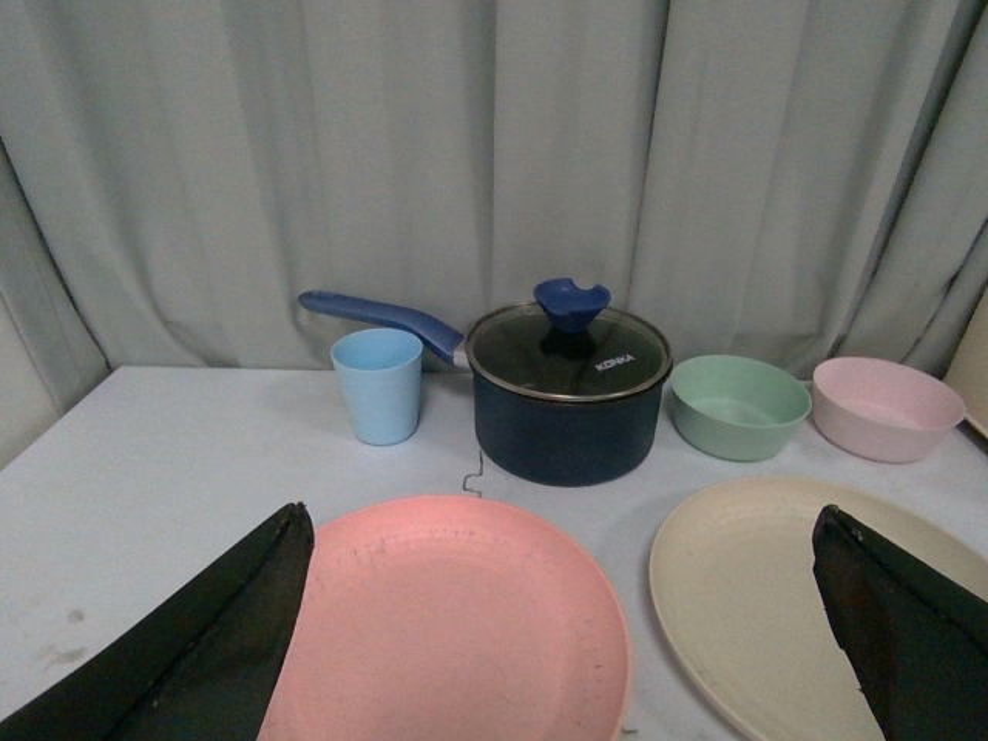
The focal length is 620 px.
Would the light blue cup go between two walls 0.05 m apart?
No.
Compute the real length of the light blue cup.
0.101 m.
Compute the norm of the vector from the lid at (619, 355) to the light blue cup at (392, 405).
0.192 m.
distance the cream plate at (738, 605) and the pink plate at (457, 621)
0.180 m.
